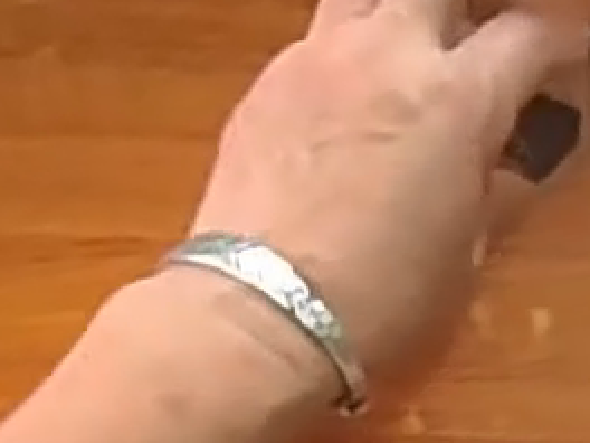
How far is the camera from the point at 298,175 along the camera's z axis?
0.381 metres

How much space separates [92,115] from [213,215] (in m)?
0.114

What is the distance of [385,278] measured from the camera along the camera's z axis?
374 mm

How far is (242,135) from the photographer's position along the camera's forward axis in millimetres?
406

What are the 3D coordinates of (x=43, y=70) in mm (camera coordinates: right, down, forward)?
(-80, -48, 508)

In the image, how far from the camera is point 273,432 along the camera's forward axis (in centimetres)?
35.5

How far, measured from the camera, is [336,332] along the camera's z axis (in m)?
0.364

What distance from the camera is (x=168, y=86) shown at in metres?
0.501

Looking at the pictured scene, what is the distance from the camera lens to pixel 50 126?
498mm

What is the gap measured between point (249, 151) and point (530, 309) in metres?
0.105

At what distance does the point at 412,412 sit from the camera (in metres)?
0.437

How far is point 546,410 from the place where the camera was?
0.430 m

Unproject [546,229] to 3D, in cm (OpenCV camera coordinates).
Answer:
(7.8, 0.2, 45.9)

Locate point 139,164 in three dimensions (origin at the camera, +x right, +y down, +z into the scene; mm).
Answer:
(-48, -18, 489)
